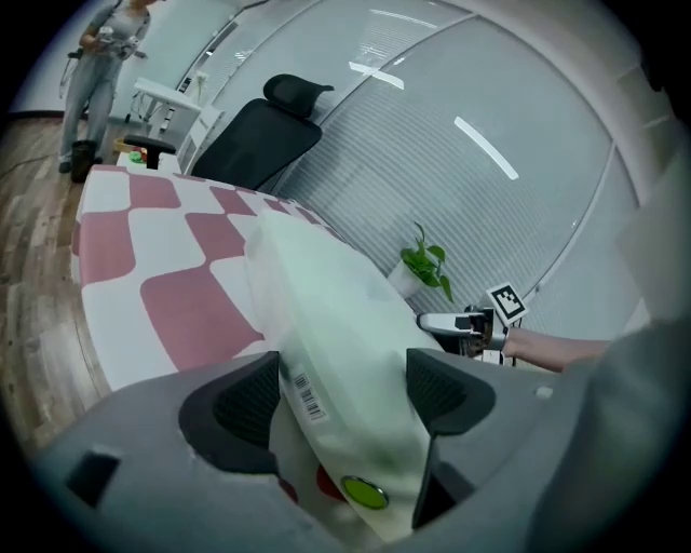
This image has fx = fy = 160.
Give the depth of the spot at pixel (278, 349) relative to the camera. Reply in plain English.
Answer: Estimated at 9.9 cm.
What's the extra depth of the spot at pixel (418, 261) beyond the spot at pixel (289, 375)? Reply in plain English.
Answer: The spot at pixel (418, 261) sits 36.0 cm further back.
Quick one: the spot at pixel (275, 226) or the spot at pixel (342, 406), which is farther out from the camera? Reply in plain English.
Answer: The spot at pixel (275, 226), by depth.
